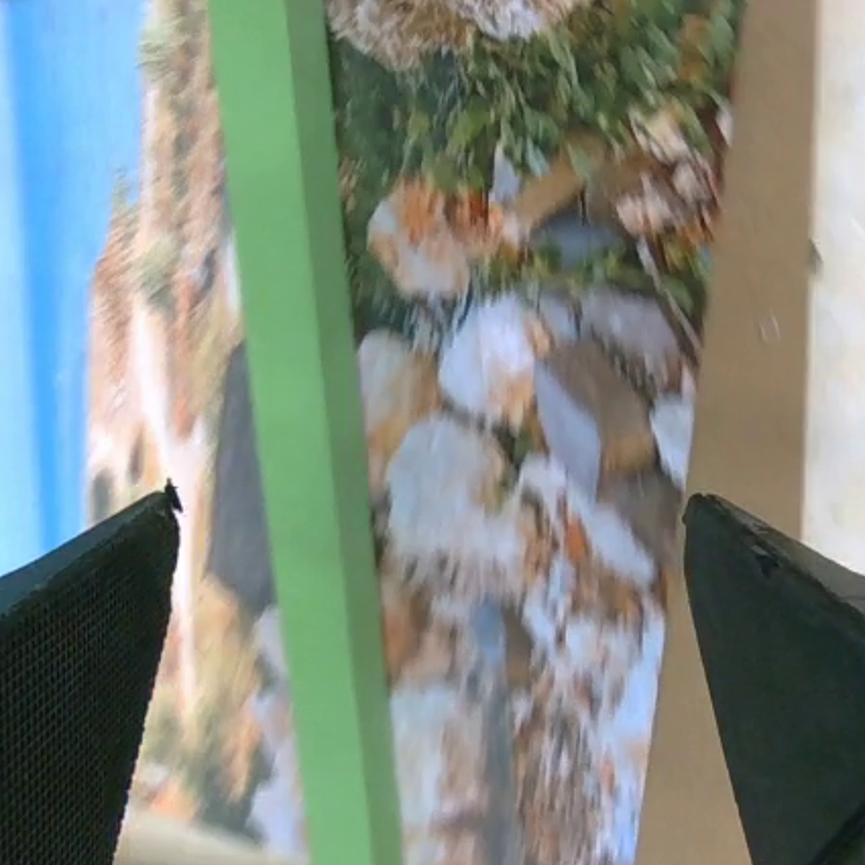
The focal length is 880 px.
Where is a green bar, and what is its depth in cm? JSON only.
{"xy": [281, 322], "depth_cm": 22.9}
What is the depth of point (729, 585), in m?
0.125
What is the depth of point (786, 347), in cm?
19.7
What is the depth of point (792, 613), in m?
0.103
